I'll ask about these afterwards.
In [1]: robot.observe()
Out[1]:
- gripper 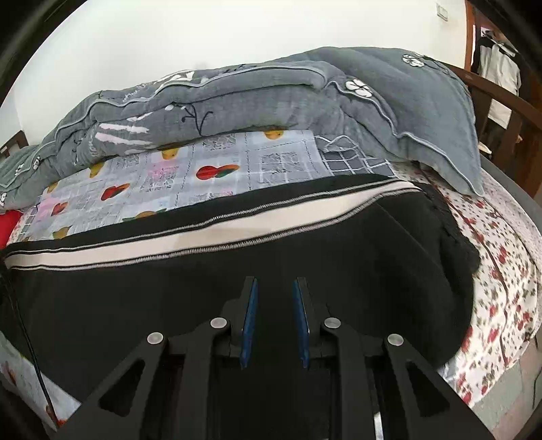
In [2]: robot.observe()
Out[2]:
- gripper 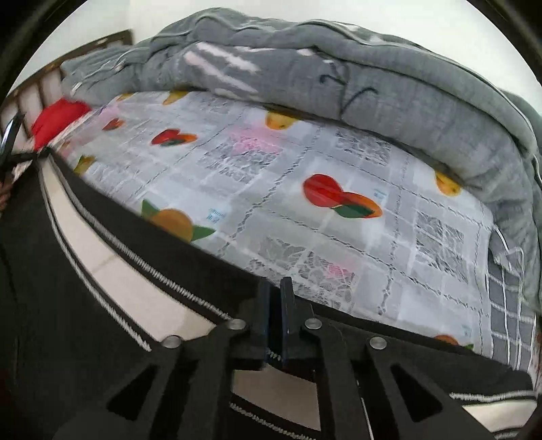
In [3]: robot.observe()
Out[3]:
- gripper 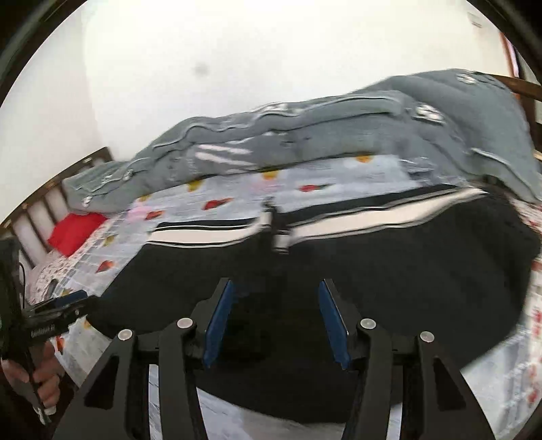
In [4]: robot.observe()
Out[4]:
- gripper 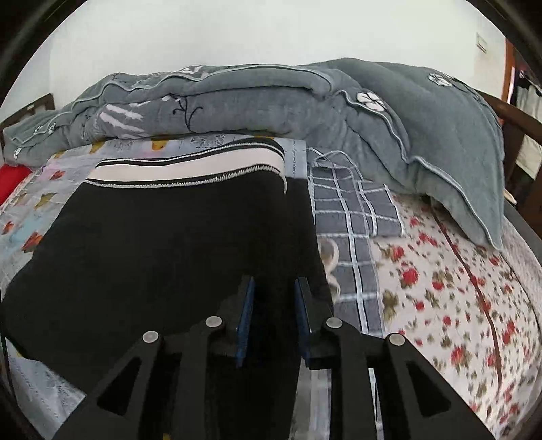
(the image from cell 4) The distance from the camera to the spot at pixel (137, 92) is 0.345 m.
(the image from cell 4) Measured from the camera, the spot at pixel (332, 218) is 0.225 m away.
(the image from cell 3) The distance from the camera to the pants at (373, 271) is 0.204 m.
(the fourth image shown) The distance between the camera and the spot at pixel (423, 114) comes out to 0.263 m.
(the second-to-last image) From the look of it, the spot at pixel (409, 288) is 0.171 m from the camera.
